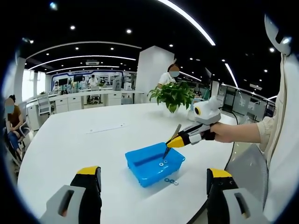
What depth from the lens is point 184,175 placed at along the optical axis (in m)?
0.29

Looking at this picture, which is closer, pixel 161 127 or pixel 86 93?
pixel 161 127

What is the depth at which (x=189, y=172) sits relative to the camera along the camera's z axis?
0.31 m

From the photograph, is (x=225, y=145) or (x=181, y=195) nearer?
(x=181, y=195)

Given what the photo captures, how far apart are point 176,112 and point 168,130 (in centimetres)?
31.2

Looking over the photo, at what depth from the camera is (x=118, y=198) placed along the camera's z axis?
0.610 feet

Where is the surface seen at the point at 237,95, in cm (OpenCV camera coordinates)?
(450.2, -134.4, 384.9)

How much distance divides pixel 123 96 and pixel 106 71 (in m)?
2.69

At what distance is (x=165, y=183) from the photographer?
0.26 meters

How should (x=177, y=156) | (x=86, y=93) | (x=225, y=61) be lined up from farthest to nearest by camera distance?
(x=225, y=61) → (x=86, y=93) → (x=177, y=156)

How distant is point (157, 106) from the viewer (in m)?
1.25

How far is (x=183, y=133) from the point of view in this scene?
29.2cm

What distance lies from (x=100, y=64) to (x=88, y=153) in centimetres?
554.8

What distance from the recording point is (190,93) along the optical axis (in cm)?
77.4

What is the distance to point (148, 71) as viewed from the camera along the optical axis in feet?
9.00

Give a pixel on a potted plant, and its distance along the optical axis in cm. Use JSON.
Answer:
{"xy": [174, 94], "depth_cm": 72.8}

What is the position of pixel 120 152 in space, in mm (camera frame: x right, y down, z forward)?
(-141, 129, 375)

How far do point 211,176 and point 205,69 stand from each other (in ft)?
7.28

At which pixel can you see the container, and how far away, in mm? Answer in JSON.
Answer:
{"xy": [140, 164], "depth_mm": 321}
